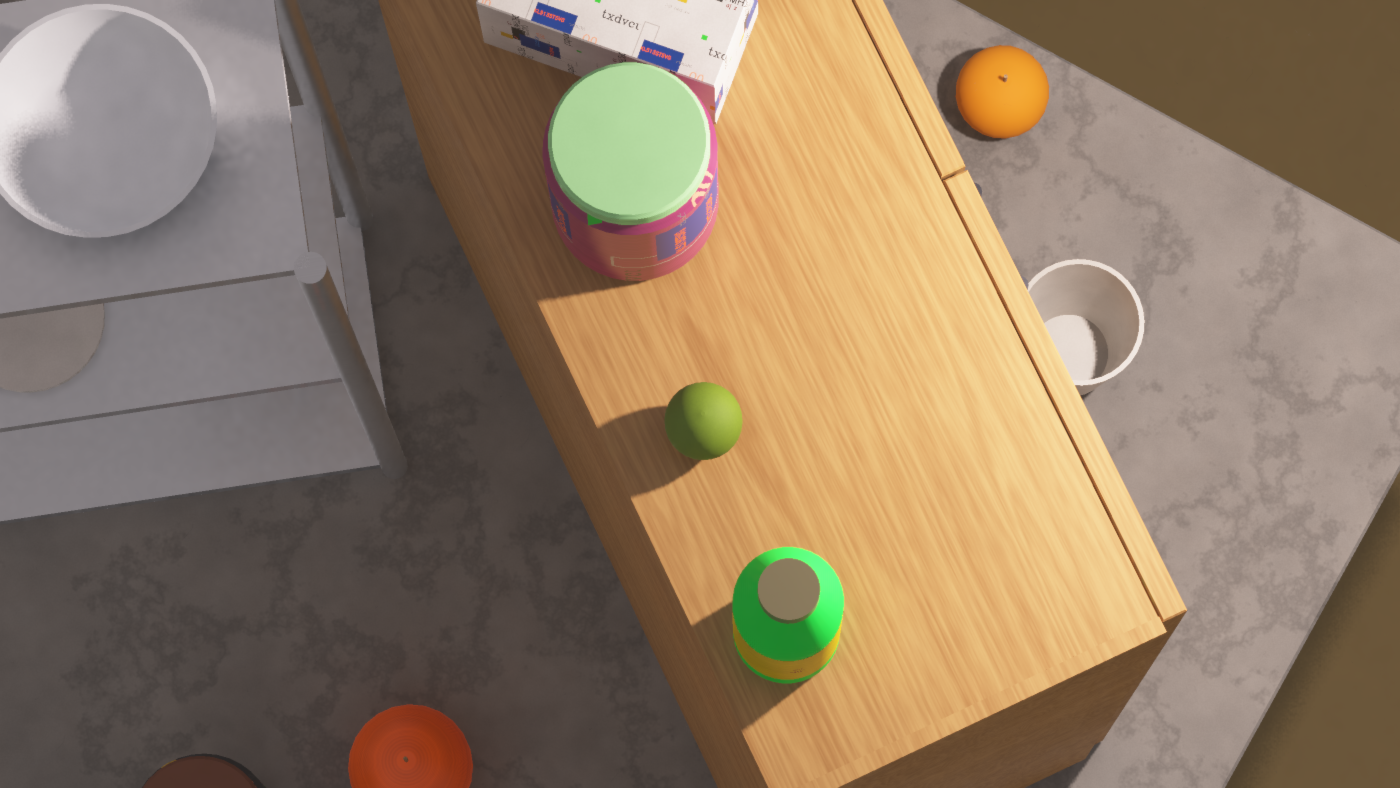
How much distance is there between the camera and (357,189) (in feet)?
9.168

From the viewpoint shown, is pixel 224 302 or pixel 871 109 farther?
pixel 224 302

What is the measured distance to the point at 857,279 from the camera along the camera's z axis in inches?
91.07

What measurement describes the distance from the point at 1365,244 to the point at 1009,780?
1.457ft

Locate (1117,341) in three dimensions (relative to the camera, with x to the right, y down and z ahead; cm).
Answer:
(26.5, -3.3, 283.8)

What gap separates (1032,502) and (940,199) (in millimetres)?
166

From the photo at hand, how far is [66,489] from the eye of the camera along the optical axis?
112.14 inches

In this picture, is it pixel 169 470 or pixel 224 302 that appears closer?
pixel 224 302

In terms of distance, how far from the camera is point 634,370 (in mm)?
2305

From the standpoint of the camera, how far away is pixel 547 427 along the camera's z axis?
2.861m

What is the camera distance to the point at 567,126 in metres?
2.199

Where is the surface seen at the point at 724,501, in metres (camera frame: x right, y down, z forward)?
(0.013, 0.055, 2.291)

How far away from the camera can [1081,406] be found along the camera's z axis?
7.543 feet

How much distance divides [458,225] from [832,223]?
523 mm

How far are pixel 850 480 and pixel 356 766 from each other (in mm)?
585

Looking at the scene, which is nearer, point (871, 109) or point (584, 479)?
point (871, 109)

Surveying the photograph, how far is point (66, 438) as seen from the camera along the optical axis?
9.367ft

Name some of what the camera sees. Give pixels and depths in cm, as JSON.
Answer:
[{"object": "jar", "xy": [632, 171], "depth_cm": 219.4}, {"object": "cup", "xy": [1089, 319], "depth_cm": 286.9}]
